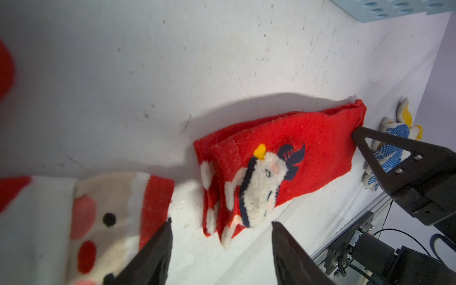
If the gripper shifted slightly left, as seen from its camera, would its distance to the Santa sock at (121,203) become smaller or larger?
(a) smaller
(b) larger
(a)
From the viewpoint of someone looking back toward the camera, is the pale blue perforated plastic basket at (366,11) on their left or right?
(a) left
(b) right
(a)
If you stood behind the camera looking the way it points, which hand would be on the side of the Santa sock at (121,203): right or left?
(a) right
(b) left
(b)
